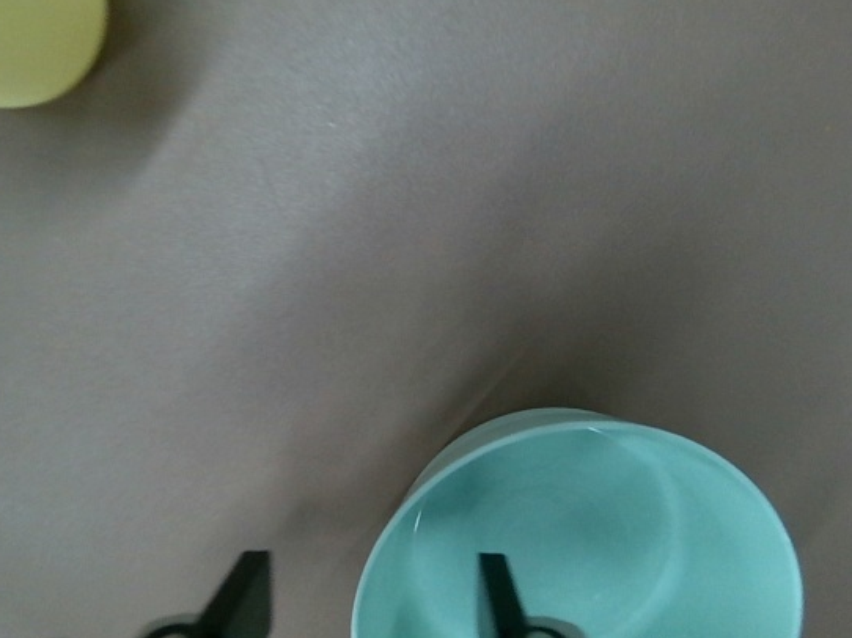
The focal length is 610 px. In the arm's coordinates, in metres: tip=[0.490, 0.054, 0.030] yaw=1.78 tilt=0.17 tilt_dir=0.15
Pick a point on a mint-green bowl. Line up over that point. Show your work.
Mint-green bowl: at (635, 538)
Going straight down, the gripper lands at: (373, 582)
Gap right in the picture ~ 0.085 m
Gap up in the picture ~ -0.010 m, after correcting for the viewing angle (in raw pixels, the point is above the landing spot)
Picture right, in the arm's axes = (cos(yaw), sin(yaw)) = (cos(1.78), sin(1.78)) = (-0.208, 0.978)
Picture up, in the arm's axes = (-sin(yaw), cos(yaw)) = (-0.978, -0.208)
Move = gap right * picture right + gap up * picture up = 0.085 * (-0.208, 0.978) + (-0.010) * (-0.978, -0.208) = (-0.008, 0.085) m
Goal = tip + move = (0.490, 0.054) + (-0.008, 0.085) = (0.482, 0.139) m
Distance to move = sqrt((-0.008)**2 + 0.085**2) = 0.085 m
Already lined up (within 0.02 m)? 0.085 >= 0.02, so no
